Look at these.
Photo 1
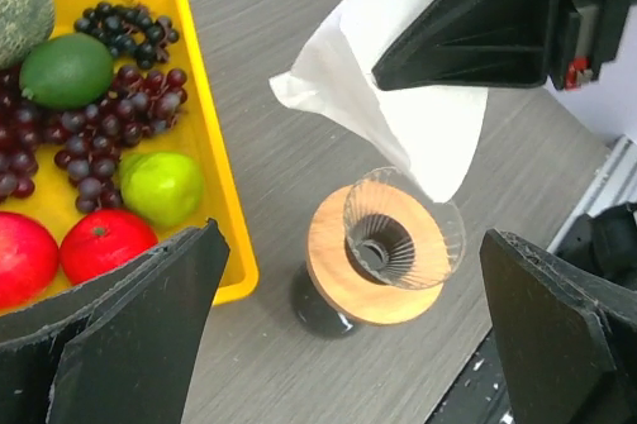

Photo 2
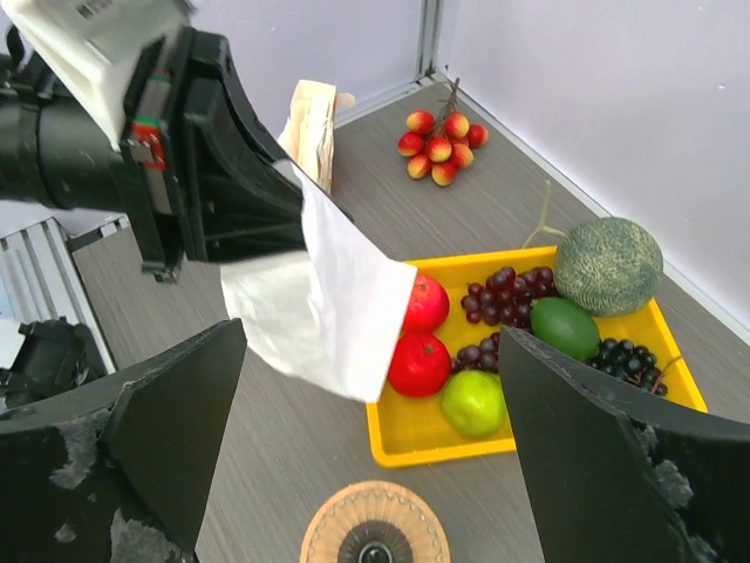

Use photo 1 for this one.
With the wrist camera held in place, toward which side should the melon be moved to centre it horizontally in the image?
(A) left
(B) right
B
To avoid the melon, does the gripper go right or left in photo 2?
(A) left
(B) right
A
